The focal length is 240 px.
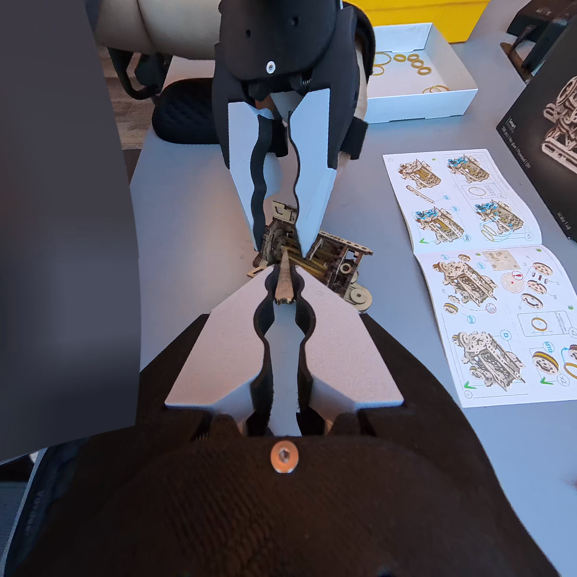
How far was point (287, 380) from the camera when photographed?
0.711 ft

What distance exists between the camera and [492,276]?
0.812 feet

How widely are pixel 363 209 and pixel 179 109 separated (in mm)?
292

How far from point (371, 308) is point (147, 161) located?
347mm

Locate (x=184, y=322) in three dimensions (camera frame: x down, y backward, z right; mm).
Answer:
(34, -239, -103)

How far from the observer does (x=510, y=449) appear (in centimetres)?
19.3

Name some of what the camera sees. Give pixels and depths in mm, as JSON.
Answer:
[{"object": "model", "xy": [337, 265], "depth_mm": 177}, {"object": "stick", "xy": [284, 287], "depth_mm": 135}, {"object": "black kit box", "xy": [546, 140], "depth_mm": 279}, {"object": "white tray", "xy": [421, 106], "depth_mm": 336}]

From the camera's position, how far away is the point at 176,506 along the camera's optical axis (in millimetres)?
44

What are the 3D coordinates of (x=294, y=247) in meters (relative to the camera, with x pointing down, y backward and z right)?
(-0.034, -0.201, 0.005)

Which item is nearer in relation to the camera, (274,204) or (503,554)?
(503,554)

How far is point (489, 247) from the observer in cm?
26.5

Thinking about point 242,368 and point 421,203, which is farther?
point 421,203

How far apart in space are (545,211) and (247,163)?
350mm

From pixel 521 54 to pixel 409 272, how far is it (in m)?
0.495

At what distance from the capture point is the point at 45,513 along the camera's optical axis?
0.167m

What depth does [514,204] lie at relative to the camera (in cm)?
28.1

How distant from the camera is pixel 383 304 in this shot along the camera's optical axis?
243 mm

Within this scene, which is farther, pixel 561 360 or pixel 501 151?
pixel 501 151
